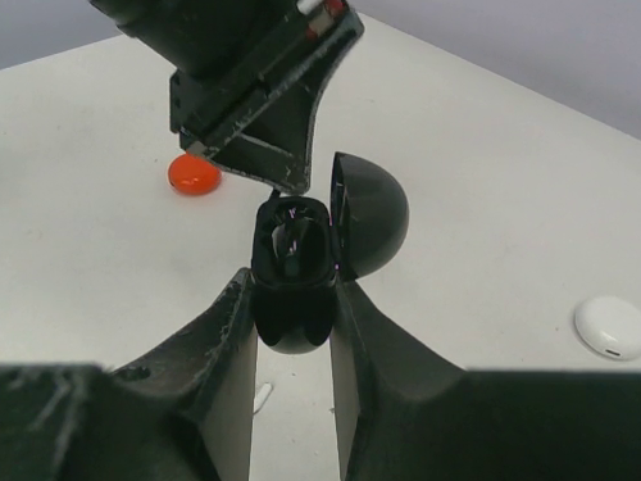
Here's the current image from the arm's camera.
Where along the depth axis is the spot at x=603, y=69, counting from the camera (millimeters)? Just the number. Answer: 563
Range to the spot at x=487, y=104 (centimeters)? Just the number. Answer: 59.0
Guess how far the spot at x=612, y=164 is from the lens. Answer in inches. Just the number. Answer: 20.4
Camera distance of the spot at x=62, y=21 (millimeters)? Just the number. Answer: 694
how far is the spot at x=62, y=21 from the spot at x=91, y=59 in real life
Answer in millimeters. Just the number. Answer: 130
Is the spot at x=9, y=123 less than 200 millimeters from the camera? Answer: nope
